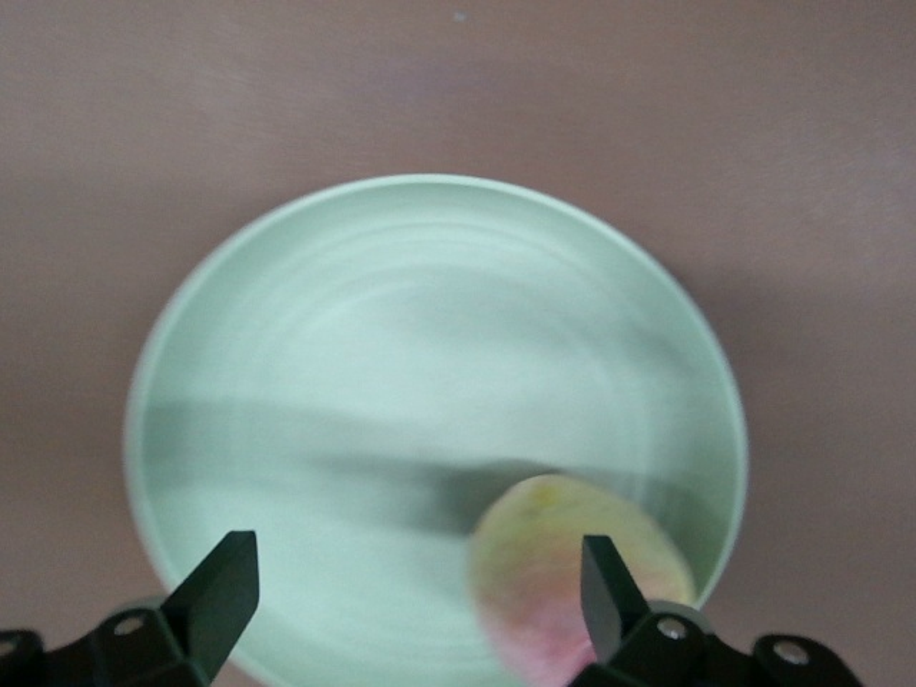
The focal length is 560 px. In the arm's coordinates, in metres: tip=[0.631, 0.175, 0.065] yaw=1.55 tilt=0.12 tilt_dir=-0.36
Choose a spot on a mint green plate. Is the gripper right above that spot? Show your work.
Mint green plate: at (402, 347)
Going straight down, the gripper lands at: (440, 454)
Error right in the image ≈ -0.014 m
Error up in the image ≈ 0.045 m
Image right, in the arm's axes = (cos(yaw), sin(yaw)) = (cos(1.55), sin(1.55)) = (0.021, 1.000)
Image up, in the arm's axes = (-sin(yaw), cos(yaw)) = (-1.000, 0.021)
Move = error right · image right + error up · image up = -0.014 · (0.021, 1.000) + 0.045 · (-1.000, 0.021) = (-0.045, -0.013) m
Target = tip + move = (0.631, 0.175) + (-0.045, -0.013) = (0.586, 0.162) m
Distance to move = √((-0.045)² + (-0.013)²) = 0.047 m
Lined up (within 0.02 m)? 0.047 ≥ 0.02, so no
